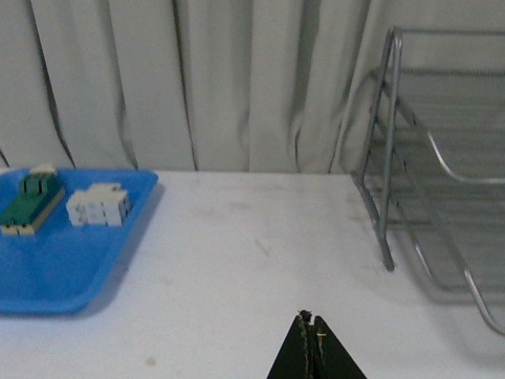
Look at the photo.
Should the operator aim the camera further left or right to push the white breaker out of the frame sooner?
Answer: Right.
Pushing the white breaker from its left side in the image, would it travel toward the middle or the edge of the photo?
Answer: The middle.
